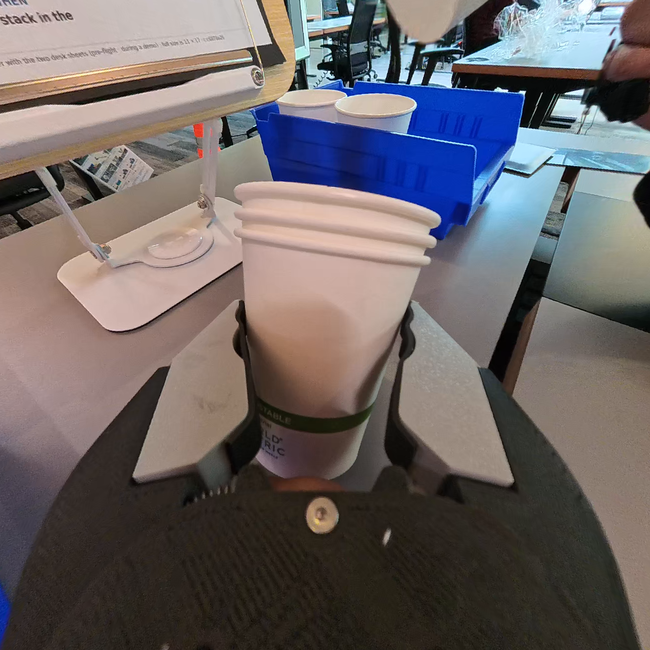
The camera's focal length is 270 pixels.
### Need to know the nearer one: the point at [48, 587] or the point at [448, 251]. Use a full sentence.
Between the point at [448, 251] and the point at [48, 587], the nearer to the camera turns out to be the point at [48, 587].

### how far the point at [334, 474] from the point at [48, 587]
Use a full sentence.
A straight line from the point at [334, 474] to the point at [48, 587] would be 0.112 m long.

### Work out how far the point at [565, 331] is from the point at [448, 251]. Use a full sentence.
The point at [565, 331] and the point at [448, 251] are 0.135 m apart.

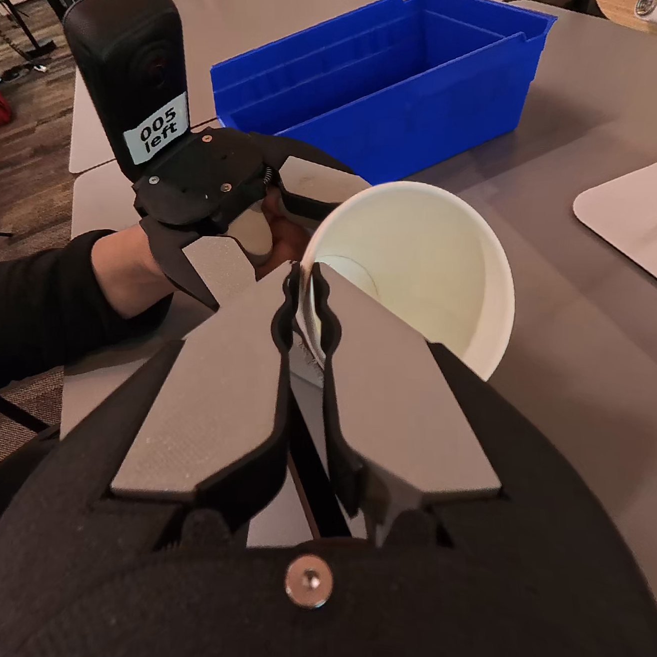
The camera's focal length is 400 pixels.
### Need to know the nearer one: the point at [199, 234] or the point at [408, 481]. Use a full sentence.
Between the point at [408, 481] and the point at [199, 234], the nearer to the camera turns out to be the point at [408, 481].

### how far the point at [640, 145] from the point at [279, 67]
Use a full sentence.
A straight line from the point at [640, 145] to the point at [279, 67] would be 0.386 m long.

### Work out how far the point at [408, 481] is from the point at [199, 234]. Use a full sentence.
The point at [408, 481] and the point at [199, 234] are 0.181 m apart.

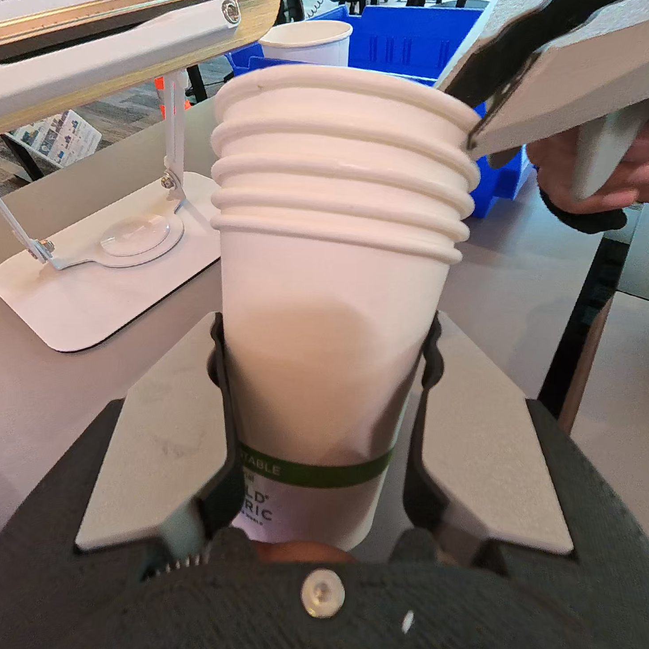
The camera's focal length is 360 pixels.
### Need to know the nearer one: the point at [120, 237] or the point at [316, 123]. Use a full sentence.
Between the point at [316, 123] and the point at [120, 237], the nearer to the camera turns out to be the point at [316, 123].

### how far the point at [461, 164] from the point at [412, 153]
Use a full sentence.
A straight line from the point at [461, 164] to the point at [412, 153] would be 0.015 m long.

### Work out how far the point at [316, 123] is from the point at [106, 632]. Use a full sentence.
The point at [316, 123] and the point at [106, 632] are 0.097 m apart.

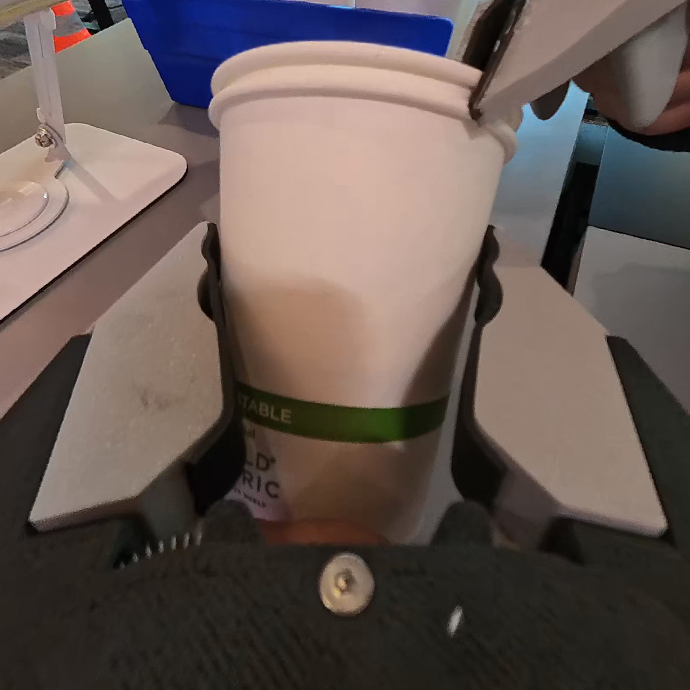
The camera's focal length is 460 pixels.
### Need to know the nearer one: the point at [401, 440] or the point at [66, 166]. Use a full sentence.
Between the point at [66, 166] and the point at [401, 440], the nearer to the camera turns out to be the point at [401, 440].

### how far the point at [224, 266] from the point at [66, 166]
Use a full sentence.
A straight line from the point at [224, 266] to the point at [66, 166] would be 0.325 m long.

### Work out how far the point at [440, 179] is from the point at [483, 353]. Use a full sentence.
The point at [440, 179] and the point at [483, 353] are 0.039 m apart.

